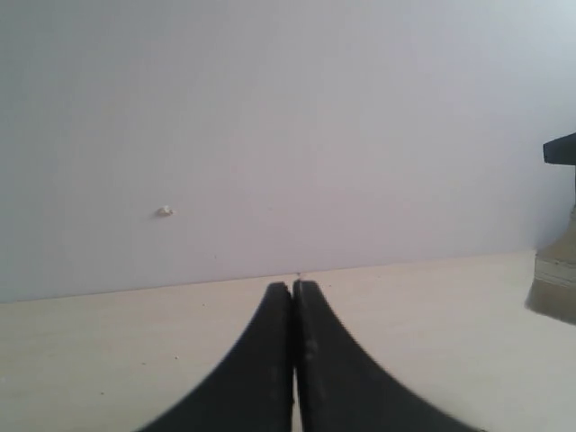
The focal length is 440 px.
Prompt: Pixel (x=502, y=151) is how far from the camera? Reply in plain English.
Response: In camera coordinates, pixel (x=502, y=151) has a depth of 87.9 cm.

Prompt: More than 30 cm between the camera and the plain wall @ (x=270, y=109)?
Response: yes

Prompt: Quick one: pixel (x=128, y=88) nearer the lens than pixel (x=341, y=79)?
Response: yes

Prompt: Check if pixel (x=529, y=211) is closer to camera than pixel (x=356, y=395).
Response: no

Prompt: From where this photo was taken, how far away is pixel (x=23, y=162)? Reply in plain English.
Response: The distance from the camera to pixel (x=23, y=162) comes out to 58.7 cm.

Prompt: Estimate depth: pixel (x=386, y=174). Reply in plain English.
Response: Relative to the camera, pixel (x=386, y=174) sits at a depth of 79.9 cm.

